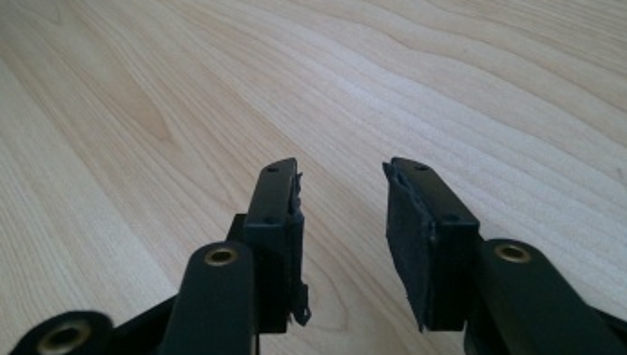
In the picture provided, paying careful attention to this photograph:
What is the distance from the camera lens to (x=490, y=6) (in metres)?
0.181

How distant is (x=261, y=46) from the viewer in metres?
0.201

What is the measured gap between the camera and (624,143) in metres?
0.143

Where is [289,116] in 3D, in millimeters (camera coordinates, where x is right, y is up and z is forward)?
(-11, 28, 179)

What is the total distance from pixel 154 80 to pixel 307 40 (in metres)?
0.084

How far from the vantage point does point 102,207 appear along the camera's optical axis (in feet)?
0.589

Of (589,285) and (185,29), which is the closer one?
(589,285)

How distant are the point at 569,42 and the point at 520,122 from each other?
4.6 centimetres

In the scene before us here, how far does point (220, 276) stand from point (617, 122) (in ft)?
0.516

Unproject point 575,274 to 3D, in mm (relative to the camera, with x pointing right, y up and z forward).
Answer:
(86, -32, 129)

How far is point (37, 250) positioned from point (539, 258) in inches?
7.80

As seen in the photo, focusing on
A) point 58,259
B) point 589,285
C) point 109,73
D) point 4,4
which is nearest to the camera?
point 589,285

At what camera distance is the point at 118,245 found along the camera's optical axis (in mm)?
169

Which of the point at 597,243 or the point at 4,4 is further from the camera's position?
the point at 4,4

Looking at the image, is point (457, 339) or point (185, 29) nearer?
point (457, 339)

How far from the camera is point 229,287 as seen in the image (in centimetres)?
6.2

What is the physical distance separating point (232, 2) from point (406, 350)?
19.6cm

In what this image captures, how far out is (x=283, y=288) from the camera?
0.251 ft

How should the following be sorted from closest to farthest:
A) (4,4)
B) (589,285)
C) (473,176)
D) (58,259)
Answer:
(589,285)
(473,176)
(58,259)
(4,4)

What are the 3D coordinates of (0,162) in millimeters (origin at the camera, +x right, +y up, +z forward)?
(-167, 8, 207)

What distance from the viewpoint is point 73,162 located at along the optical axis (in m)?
0.195

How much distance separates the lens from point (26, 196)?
0.632 ft

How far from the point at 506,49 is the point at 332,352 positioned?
143 mm
